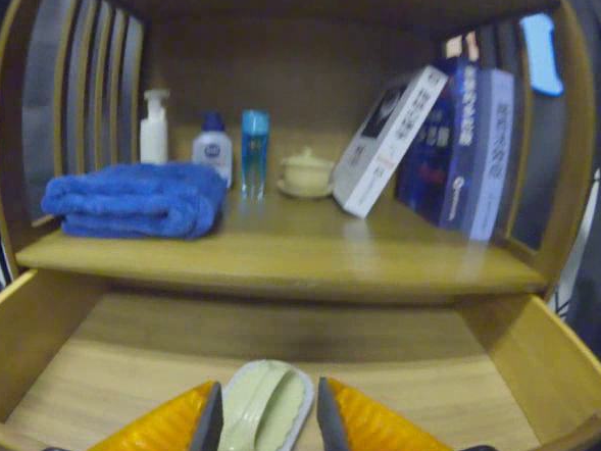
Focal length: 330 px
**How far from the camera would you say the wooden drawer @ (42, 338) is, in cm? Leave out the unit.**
24.3

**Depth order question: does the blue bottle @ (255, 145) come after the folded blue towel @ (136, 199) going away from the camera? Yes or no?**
yes

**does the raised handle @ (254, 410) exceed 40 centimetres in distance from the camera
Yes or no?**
no

